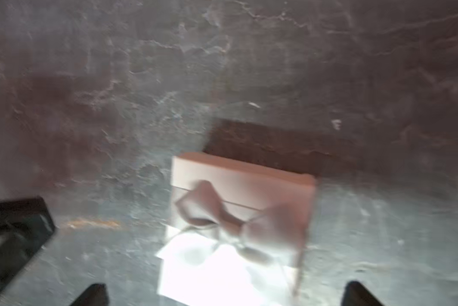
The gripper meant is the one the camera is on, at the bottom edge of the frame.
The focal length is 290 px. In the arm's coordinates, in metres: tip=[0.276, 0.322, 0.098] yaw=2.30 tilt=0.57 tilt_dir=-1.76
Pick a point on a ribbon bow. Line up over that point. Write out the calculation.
Ribbon bow: at (267, 238)
Where the gripper would land: (257, 248)
Offset right in the image ≈ 0.004 m
Offset up in the image ≈ 0.004 m
Image right, in the arm's axes = (cos(yaw), sin(yaw)) = (cos(2.30), sin(2.30)) = (-0.666, 0.746)
Image up, in the arm's axes = (-sin(yaw), cos(yaw)) = (-0.746, -0.666)
Move = offset right * image right + offset up * image up = 0.004 * (-0.666, 0.746) + 0.004 * (-0.746, -0.666) = (-0.006, 0.000) m
Target = tip + move = (0.276, 0.322) + (-0.006, 0.000) = (0.270, 0.322) m
Length of the move = sqrt((-0.006)^2 + 0.000^2) = 0.006 m
Lined up before the move (within 0.02 m)? 0.006 < 0.02, so yes
